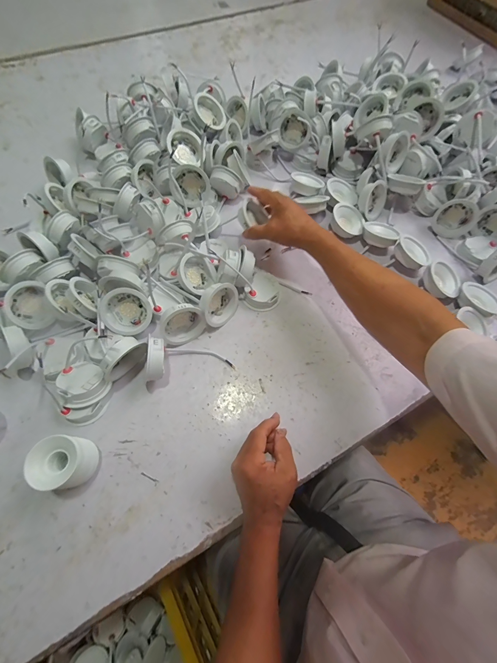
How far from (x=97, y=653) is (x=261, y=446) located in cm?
74.1

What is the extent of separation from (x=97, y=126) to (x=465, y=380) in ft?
2.477

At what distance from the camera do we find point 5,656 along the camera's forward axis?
0.311 m

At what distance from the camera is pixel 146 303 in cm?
43.3

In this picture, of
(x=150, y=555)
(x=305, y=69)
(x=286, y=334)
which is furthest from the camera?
(x=305, y=69)

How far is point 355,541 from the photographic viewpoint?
0.394 meters

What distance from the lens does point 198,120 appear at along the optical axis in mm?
568

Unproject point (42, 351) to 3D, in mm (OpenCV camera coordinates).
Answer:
(-307, 29, 423)

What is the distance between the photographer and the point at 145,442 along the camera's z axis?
401mm

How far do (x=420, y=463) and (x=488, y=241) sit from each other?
889 mm

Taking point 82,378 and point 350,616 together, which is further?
point 82,378

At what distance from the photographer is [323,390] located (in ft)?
1.436

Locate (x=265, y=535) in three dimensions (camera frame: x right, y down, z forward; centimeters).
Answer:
(1.9, 22.8, 31.7)

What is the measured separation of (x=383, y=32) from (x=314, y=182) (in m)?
0.814

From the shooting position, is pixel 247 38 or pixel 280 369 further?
pixel 247 38

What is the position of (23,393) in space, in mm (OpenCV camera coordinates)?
(-332, 91, 419)

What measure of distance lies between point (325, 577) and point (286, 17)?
1.440 m

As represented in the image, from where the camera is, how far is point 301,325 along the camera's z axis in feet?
1.570

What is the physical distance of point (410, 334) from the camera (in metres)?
0.335

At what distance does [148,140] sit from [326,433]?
0.622m

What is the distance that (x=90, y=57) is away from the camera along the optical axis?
77.8 centimetres

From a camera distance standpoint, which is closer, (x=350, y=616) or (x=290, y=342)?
(x=350, y=616)

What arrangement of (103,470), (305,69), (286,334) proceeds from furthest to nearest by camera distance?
(305,69) > (286,334) > (103,470)
